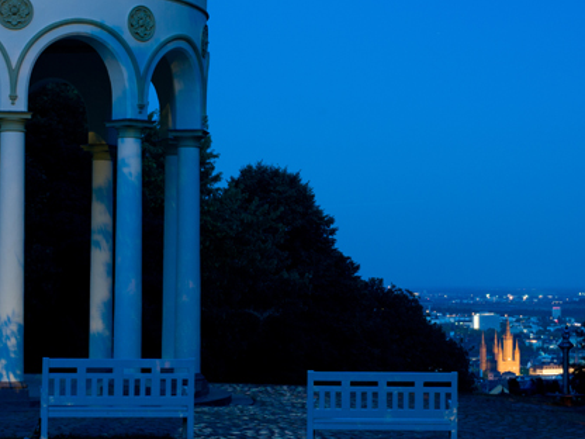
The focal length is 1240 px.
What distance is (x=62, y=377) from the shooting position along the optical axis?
45.5ft

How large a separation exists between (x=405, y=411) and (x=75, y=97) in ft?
90.5

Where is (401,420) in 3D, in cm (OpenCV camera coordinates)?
(117, 215, 1348)

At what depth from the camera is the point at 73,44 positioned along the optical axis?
22.5 m

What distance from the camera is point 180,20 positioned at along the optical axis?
2005cm

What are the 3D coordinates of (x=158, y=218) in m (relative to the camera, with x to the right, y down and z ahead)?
(-4.11, -0.03, 37.93)

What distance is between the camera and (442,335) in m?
60.1

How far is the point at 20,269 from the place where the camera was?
61.9 ft

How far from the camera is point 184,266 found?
805 inches

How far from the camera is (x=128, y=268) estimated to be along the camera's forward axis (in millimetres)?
19120

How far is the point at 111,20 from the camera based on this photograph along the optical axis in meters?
19.2

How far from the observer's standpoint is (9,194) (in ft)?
61.4

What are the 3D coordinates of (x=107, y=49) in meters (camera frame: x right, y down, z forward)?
(-2.89, -2.65, 19.23)
